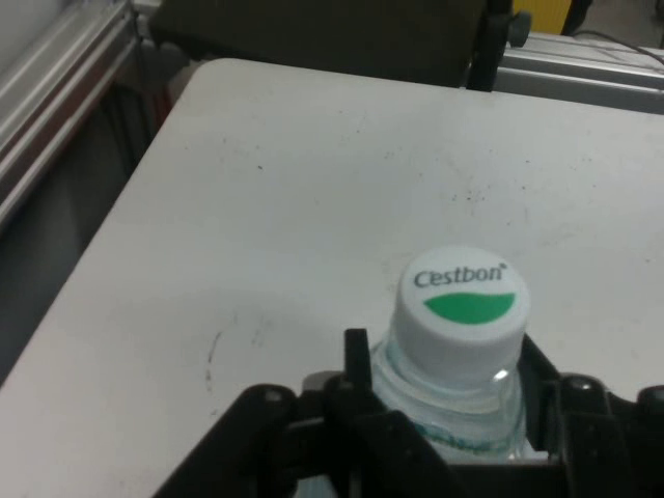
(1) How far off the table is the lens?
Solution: 309 millimeters
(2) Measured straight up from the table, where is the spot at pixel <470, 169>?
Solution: 0 millimeters
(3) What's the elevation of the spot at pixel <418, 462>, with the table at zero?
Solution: 212 millimeters
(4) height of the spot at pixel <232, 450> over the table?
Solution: 201 millimeters
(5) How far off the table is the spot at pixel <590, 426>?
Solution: 207 millimeters
